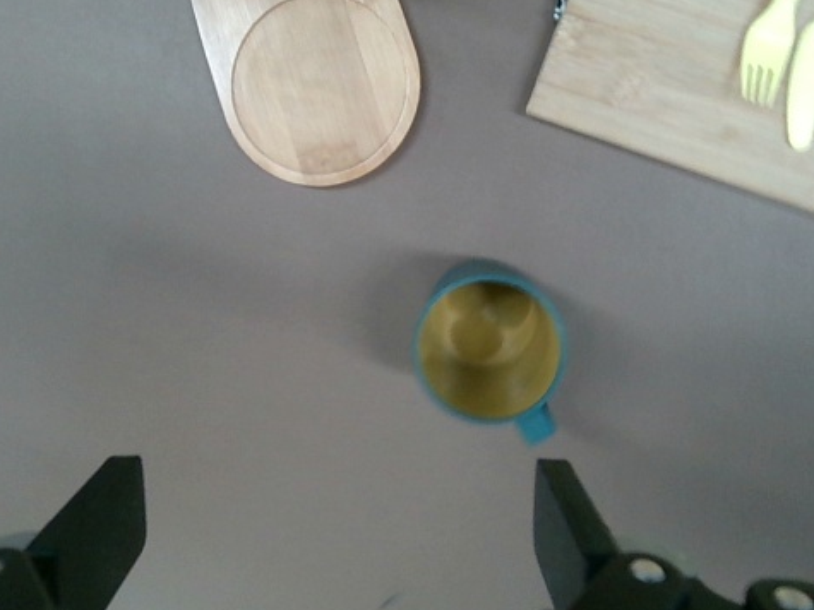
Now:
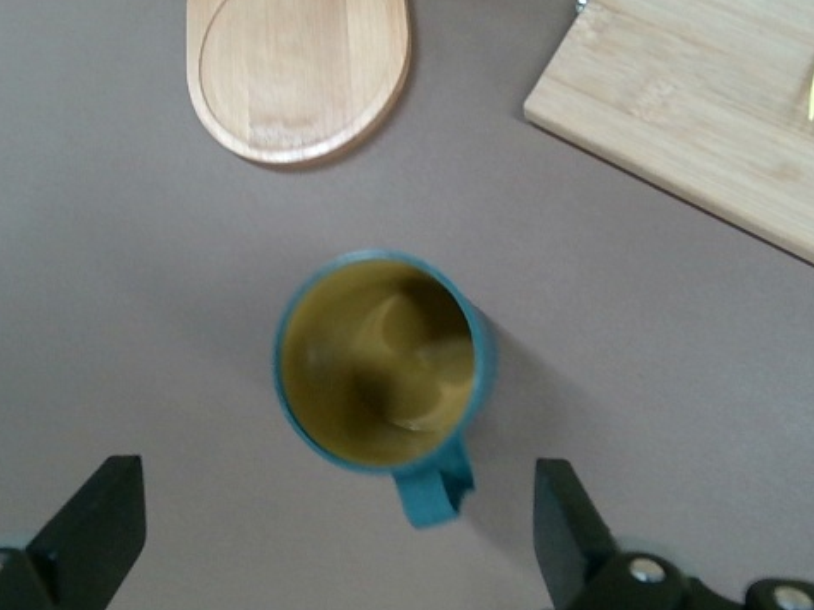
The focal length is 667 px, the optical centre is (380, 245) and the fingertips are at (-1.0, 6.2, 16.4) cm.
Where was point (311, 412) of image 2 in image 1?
[442, 387]
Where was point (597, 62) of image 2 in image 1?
[579, 65]
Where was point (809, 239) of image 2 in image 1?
[748, 181]
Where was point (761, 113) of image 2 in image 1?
[707, 91]
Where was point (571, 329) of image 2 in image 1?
[590, 270]
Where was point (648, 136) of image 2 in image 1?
[627, 121]
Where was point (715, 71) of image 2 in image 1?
[669, 61]
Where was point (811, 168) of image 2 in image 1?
[745, 128]
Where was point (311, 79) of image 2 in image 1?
[341, 108]
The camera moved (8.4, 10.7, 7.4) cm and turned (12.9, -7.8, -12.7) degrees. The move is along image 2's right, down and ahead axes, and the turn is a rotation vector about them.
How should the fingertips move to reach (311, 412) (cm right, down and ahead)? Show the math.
Same point in image 1: (442, 387)
Lens distortion: small
Without the rotation = (442, 387) rotated by (-12.9, 7.8, 12.7) degrees = (490, 581)
Disparity in x = 490 - 311 = 179 px
Pixels from centre = 490 - 380 = 110 px
Depth = (focal length · move right - pixels from centre · move ahead) / disparity = (667 · 8.4 - 110 · 7.4) / 179 = (5602.8 - 814) / 179 = 4788.8 / 179 = 26.8 cm
Right of the camera = (x - centre x) · depth / focal length = (311 - 380) · 26.8 / 667 = -2.8 cm
Down from the camera = (y - centre y) · depth / focal length = (412 - 245) · 26.8 / 667 = 6.7 cm
From the fingertips = (right, down, depth) - fingertips = (-2.8, 6.7, 26.8) - (-1.0, 6.2, 16.4) = (-1.8, 0.5, 10.4) cm
If I closed now, would that point be between the fingertips? no
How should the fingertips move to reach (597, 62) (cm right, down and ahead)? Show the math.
Same point in image 1: (579, 65)
Lens distortion: small
Without the rotation = (579, 65) rotated by (-12.9, 7.8, 12.7) degrees = (695, 272)
Disparity in y = 272 - 62 = 210 px
Pixels from centre = 272 - 245 = 27 px
Depth = (focal length · move down - pixels from centre · move ahead) / disparity = (667 · 10.7 - 27 · 7.4) / 210 = (7136.9 - 199.8) / 210 = 6937.1 / 210 = 33.0 cm
Right of the camera = (x - centre x) · depth / focal length = (597 - 380) · 33.0 / 667 = 10.7 cm
Down from the camera = (y - centre y) · depth / focal length = (62 - 245) · 33.0 / 667 = -9.1 cm
From the fingertips = (right, down, depth) - fingertips = (10.7, -9.1, 33.0) - (-1.0, 6.2, 16.4) = (11.7, -15.3, 16.6) cm
If I closed now, would that point be between the fingertips? no
